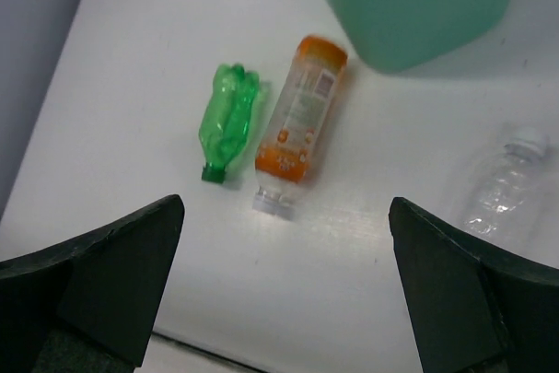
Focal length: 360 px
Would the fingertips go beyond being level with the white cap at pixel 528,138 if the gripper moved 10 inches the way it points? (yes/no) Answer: Yes.
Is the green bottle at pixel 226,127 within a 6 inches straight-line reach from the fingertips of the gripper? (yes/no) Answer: No.
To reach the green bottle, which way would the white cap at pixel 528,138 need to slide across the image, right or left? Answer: left
